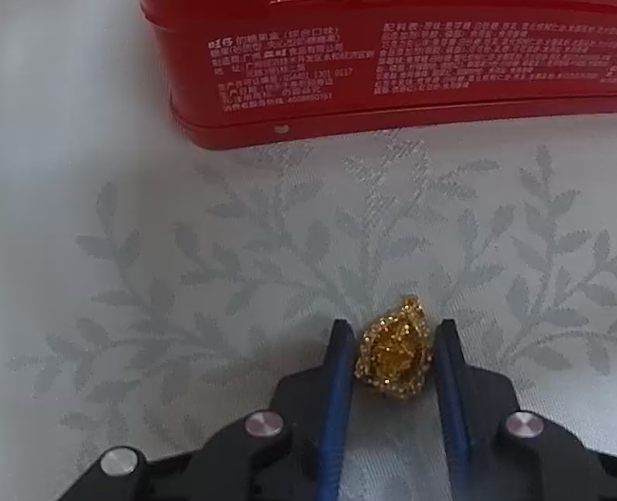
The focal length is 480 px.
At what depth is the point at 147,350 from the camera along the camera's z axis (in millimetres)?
128

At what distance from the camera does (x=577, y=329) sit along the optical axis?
0.412 ft

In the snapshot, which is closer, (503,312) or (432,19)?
(432,19)

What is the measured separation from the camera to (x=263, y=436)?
81 mm

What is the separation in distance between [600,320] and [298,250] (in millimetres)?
95

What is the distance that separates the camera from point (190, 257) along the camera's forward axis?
13.7 cm

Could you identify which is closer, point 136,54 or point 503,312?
point 503,312

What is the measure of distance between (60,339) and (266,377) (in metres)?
0.06

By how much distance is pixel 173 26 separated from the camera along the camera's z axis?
0.334ft

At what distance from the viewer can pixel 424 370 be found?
0.397 feet

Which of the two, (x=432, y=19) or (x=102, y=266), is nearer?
(x=432, y=19)

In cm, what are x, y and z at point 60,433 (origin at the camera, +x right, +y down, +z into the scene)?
(-7.5, 5.3, 11.9)

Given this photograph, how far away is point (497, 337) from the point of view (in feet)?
0.41

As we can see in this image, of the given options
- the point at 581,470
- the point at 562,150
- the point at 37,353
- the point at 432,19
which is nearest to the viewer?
the point at 581,470

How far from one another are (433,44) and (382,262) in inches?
2.47

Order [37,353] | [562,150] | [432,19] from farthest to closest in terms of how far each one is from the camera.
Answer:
[562,150], [37,353], [432,19]

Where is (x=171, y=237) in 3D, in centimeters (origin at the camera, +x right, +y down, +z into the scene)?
(-4.2, -0.3, 14.0)

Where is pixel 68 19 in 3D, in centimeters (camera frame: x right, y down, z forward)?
(-11.3, -9.9, 17.7)

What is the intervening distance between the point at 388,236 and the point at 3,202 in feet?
0.44

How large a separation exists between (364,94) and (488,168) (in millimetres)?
48

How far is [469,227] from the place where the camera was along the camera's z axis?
13.8cm

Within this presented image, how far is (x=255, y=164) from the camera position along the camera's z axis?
148 millimetres

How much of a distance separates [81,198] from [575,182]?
16.7cm
